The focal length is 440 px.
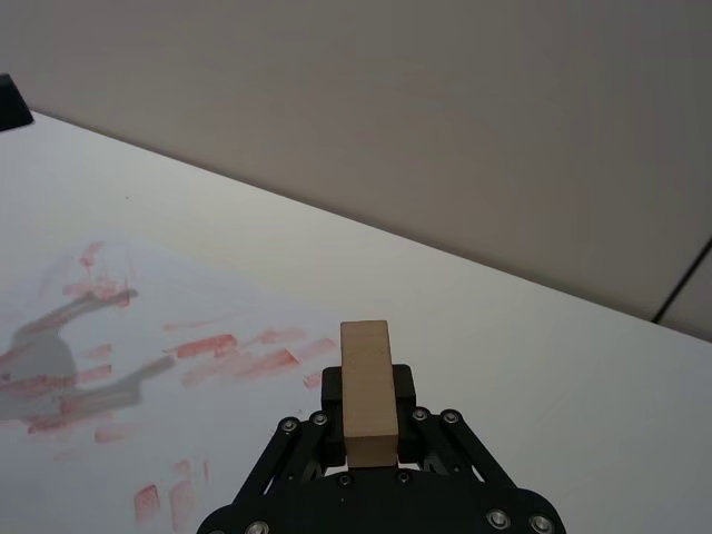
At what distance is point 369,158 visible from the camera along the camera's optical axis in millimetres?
432

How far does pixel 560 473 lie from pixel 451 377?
90mm

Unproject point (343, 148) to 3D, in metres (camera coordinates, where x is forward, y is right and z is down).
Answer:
(0.438, -0.015, -0.119)

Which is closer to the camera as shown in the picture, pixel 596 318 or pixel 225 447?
pixel 225 447

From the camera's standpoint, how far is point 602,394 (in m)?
0.32

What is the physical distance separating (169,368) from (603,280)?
1.232 feet

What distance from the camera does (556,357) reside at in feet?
1.10

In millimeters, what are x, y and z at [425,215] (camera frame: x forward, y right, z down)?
(441, 67, -52)

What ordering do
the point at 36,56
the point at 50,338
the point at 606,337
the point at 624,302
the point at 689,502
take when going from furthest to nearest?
the point at 36,56
the point at 624,302
the point at 606,337
the point at 50,338
the point at 689,502

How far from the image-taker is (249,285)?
0.37 meters

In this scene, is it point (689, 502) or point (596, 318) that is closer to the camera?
point (689, 502)

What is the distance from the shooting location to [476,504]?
0.330 ft

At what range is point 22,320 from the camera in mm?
330

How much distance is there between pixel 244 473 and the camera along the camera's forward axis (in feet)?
0.86

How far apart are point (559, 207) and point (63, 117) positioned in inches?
24.20

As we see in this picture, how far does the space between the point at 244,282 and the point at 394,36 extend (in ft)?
0.79

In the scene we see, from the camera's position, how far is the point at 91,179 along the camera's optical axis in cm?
46.4

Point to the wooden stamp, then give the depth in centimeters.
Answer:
[367, 389], 14.5 centimeters
